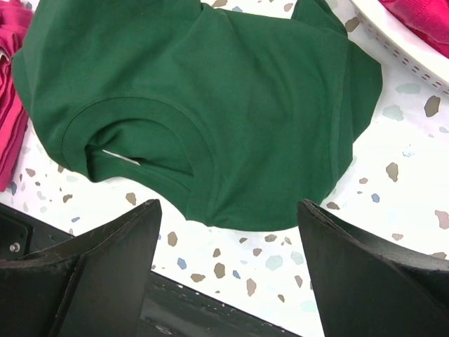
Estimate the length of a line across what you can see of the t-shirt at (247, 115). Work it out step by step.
Physical span ≈ 34.4 cm
Opposite edges: (29, 115), (371, 115)
Span in the image = 371 - 29 = 342 px
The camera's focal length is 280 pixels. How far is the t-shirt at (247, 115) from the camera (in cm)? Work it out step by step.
Distance from the camera = focal length × physical span / span in the image = 280 × 34.4 / 342 = 28.2 cm
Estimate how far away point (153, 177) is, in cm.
30.6
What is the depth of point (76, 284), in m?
0.069
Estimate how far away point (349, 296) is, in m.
0.084
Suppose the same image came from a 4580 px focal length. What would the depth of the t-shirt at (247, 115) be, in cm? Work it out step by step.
Distance from the camera = focal length × physical span / span in the image = 4580 × 34.4 / 342 = 460.7 cm
